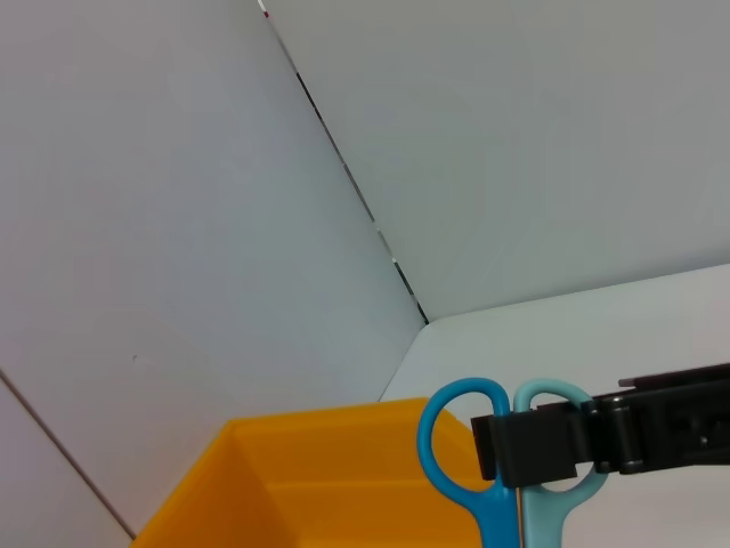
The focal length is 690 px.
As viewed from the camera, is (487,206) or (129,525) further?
(487,206)

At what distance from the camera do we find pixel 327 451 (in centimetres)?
46.2

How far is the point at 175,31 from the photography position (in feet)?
1.779

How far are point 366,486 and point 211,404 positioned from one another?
12.7 centimetres

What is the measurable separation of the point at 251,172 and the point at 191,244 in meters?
0.097

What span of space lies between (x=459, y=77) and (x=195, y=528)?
407 millimetres

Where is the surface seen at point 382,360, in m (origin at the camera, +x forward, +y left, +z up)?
(0.677, -0.024, -0.081)

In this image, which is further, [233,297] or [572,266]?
[572,266]

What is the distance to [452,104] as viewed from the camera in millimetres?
607

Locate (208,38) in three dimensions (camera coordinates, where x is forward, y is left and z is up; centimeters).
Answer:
(56.9, 12.2, 19.4)

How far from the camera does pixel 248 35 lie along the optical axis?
608 mm

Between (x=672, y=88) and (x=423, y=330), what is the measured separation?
32.3 cm

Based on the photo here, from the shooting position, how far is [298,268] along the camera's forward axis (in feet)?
1.981

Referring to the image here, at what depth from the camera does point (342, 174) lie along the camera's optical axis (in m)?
0.681

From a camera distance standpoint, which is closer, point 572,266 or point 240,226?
point 240,226

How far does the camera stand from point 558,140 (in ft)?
1.924

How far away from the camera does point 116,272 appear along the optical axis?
0.461 metres
